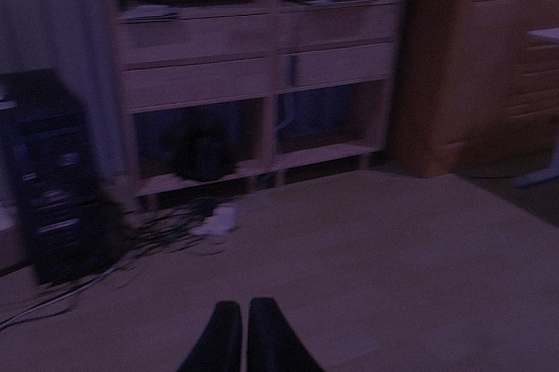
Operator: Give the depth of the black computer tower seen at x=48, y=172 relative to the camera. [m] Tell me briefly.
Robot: It's 1.43 m away.
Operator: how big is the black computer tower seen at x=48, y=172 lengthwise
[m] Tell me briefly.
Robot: around 0.75 m
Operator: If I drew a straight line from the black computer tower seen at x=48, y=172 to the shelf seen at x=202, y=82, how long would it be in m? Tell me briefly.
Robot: Roughly 0.63 m in a straight line.
